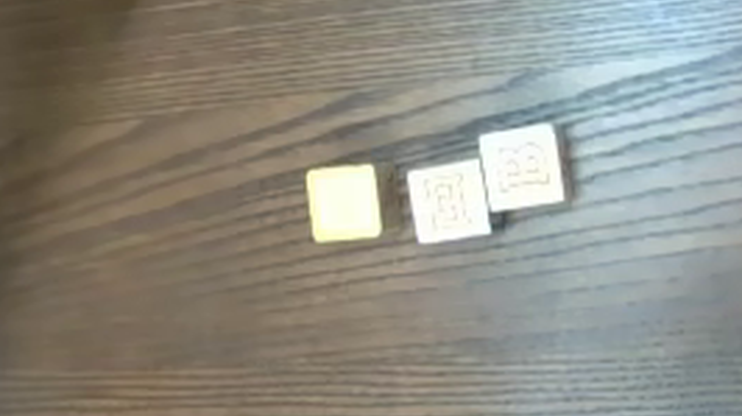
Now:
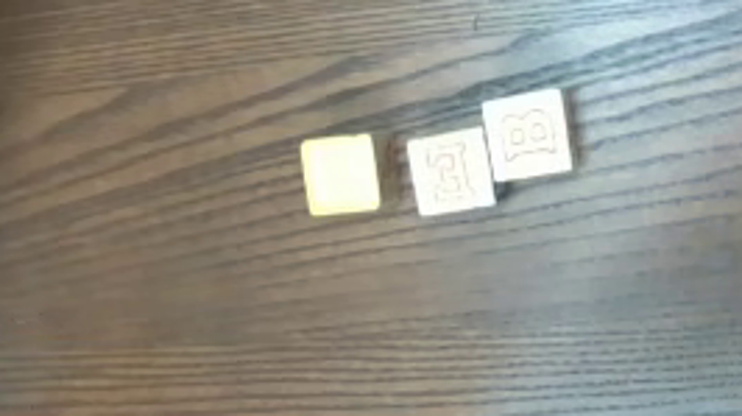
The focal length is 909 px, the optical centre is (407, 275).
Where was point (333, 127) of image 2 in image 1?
[338, 159]
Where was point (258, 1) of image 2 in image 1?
[270, 39]
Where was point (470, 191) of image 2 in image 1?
[467, 220]
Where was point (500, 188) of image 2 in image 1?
[496, 218]
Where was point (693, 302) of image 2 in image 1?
[682, 332]
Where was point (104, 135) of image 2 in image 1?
[121, 164]
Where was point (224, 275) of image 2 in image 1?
[231, 300]
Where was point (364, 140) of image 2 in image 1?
[366, 170]
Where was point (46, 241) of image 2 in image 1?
[62, 265]
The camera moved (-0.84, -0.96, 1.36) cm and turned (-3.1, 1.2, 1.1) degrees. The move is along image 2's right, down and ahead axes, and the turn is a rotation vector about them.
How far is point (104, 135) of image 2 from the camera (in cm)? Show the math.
Same point in image 1: (121, 164)
Lens distortion: small
With the camera's turn undone = (121, 164) rotated by (3.1, -1.2, -1.1) degrees = (95, 119)
Disparity in y = 119 - 135 = -16 px
Pixels from centre = 119 - 275 = -156 px
Depth = (focal length * move down - pixels from centre * move ahead) / disparity = (909 * (-0.96) - (-156) * 1.36) / (-16) = (-872.64 - (-212.16)) / (-16) = -660.48 / (-16) = 41.3 cm
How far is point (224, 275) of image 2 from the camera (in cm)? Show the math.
Same point in image 1: (231, 300)
Lens distortion: small
With the camera's turn undone = (231, 300) rotated by (3.1, -1.2, -1.1) degrees = (211, 254)
Disparity in y = 254 - 275 = -21 px
Pixels from centre = 254 - 275 = -21 px
Depth = (focal length * move down - pixels from centre * move ahead) / disparity = (909 * (-0.96) - (-21) * 1.36) / (-21) = (-872.64 - (-28.56)) / (-21) = -844.08 / (-21) = 40.2 cm
